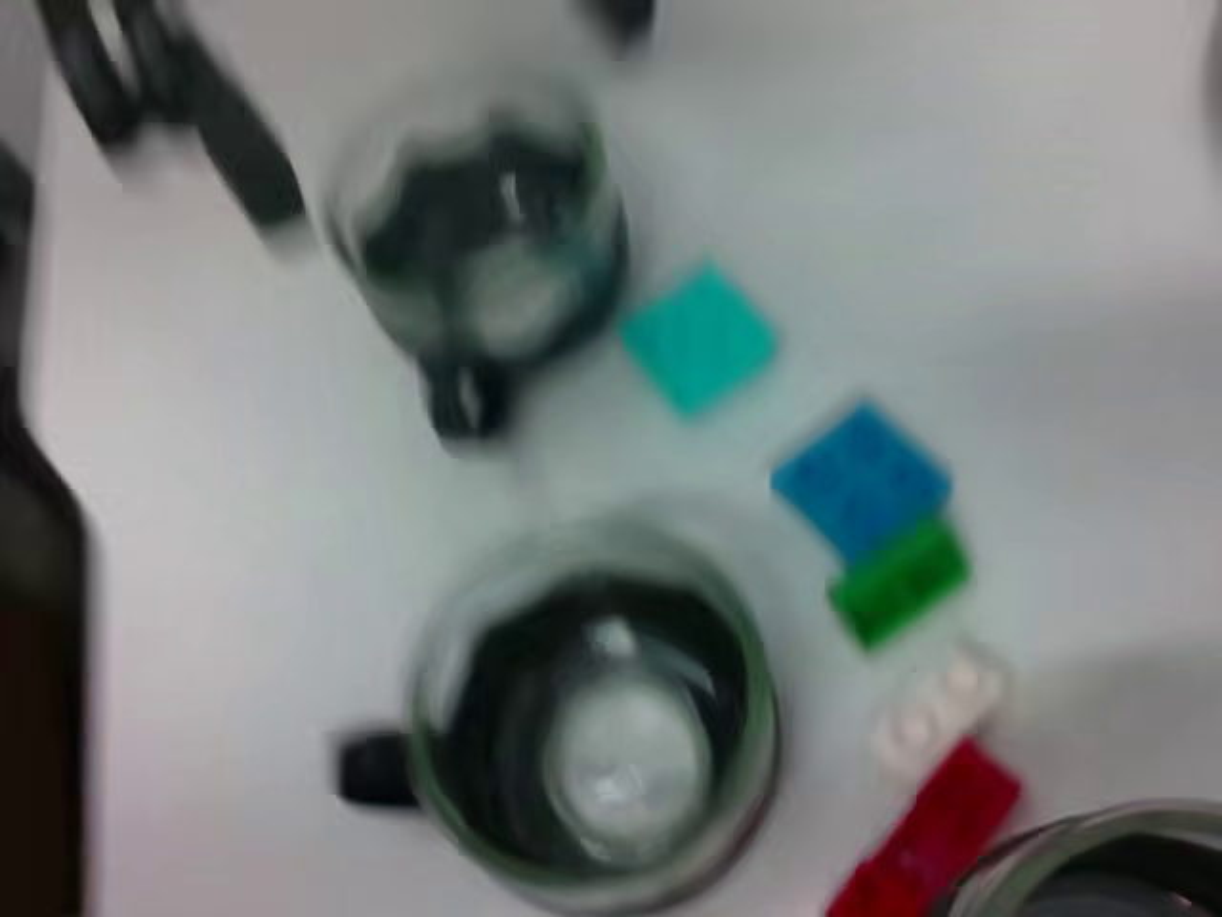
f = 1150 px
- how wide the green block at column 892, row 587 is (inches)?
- My estimate is 0.6 in.
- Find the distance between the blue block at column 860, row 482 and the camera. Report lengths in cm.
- Roughly 26.8 cm.
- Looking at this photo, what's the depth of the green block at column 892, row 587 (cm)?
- Roughly 24.9 cm from the viewpoint.
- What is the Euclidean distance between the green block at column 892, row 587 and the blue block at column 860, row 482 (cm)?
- I'd say 2.9 cm.
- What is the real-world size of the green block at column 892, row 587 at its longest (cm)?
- I'd say 3.0 cm.
